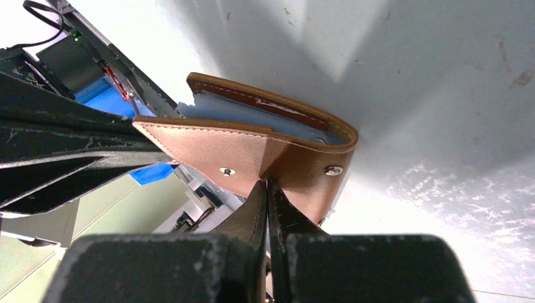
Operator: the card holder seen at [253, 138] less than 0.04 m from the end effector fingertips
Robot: No
